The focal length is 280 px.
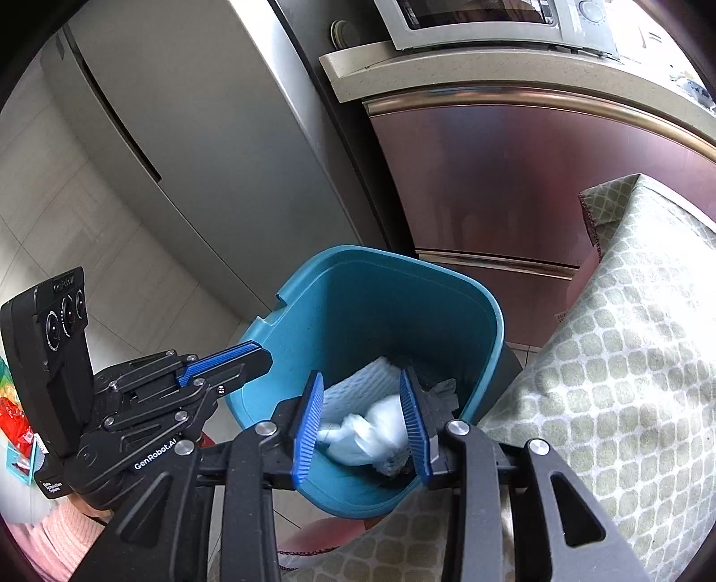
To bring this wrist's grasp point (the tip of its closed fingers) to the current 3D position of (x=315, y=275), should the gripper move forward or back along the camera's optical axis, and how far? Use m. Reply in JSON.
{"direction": "forward", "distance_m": 0.144}

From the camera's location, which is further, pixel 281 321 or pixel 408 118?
pixel 408 118

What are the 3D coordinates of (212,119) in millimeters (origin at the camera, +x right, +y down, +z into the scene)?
(-241, -310, 319)

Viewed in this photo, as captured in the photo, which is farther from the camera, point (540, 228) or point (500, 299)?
point (500, 299)

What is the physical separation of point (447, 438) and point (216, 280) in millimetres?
1051

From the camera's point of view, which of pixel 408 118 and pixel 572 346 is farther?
pixel 408 118

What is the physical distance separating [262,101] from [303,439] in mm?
399

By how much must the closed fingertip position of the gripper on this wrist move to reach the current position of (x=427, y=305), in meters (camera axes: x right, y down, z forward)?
(0.061, -0.041, 0.117)

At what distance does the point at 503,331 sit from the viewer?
0.164 m

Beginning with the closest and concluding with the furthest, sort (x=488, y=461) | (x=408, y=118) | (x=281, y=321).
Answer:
(x=488, y=461)
(x=281, y=321)
(x=408, y=118)

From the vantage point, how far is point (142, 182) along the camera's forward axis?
54.6 centimetres

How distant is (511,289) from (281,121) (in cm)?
51.3

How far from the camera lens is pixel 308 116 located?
1.009 feet

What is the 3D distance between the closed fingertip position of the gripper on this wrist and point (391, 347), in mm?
228

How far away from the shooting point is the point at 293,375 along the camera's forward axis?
0.288 metres

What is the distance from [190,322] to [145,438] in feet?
3.957

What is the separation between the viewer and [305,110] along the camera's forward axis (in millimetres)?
300

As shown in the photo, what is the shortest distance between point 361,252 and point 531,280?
15.24 inches

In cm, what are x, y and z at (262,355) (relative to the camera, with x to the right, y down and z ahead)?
(-6.2, 2.9, 16.7)

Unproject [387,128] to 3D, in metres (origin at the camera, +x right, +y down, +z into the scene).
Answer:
(0.042, -0.278, 0.354)

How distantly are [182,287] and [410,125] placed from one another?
112.2 cm

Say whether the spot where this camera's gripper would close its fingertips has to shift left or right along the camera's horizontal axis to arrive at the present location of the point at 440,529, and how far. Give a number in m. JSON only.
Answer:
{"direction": "right", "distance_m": 0.028}

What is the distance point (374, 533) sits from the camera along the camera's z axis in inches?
3.25

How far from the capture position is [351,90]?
30.7 centimetres

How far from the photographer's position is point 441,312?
0.784ft

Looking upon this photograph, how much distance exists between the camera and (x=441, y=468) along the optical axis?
0.066m

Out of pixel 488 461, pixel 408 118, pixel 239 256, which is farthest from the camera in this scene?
pixel 239 256
